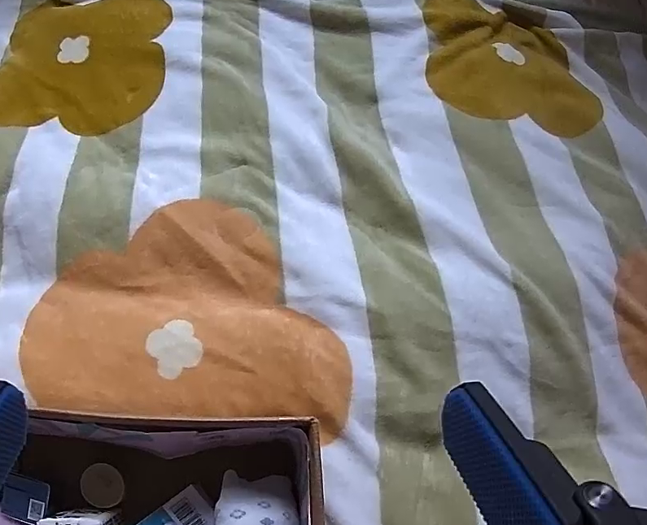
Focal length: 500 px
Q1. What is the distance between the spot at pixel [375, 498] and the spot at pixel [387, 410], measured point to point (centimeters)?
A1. 6.7

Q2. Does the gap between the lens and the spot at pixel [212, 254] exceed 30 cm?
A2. yes

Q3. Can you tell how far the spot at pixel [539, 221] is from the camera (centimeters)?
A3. 45.8

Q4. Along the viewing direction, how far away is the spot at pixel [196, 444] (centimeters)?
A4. 31.0

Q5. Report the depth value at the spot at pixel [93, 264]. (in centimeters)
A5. 41.1

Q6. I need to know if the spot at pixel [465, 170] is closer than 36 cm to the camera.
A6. no

